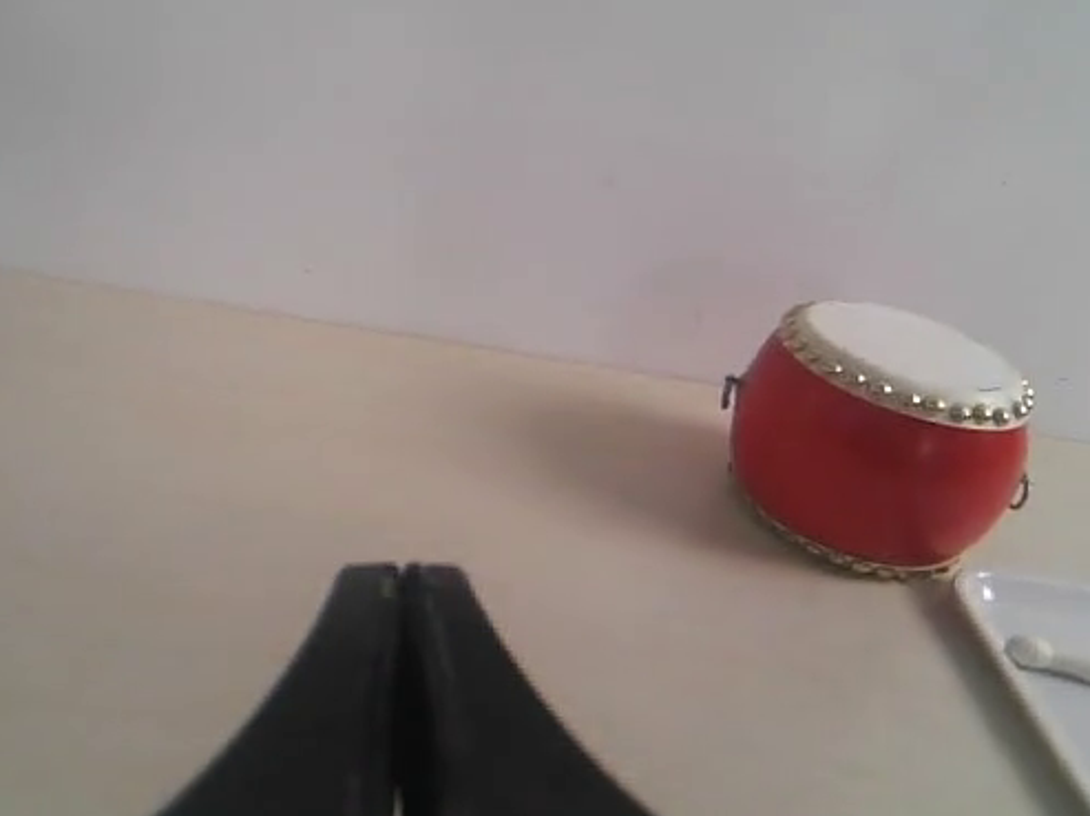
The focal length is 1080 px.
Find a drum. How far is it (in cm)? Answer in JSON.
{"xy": [881, 436], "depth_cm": 50.9}
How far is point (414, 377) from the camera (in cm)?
65.1
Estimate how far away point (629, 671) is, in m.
0.45
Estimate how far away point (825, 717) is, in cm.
44.5
